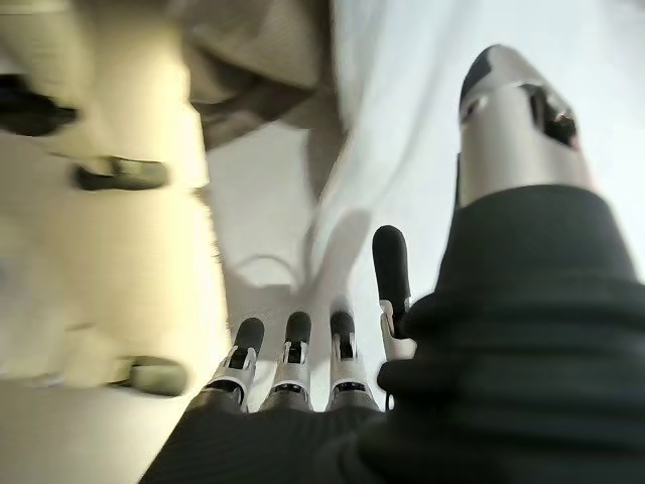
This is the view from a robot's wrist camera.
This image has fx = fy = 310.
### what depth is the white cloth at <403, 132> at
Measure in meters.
0.325 meters.

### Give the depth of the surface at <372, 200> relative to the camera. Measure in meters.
0.313 meters.

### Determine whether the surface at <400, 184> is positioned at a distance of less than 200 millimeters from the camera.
No.

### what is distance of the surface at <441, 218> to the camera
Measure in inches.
12.1 inches.

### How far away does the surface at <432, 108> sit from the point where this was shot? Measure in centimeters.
33.3 centimeters.

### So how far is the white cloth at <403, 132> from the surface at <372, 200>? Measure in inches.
3.2 inches.

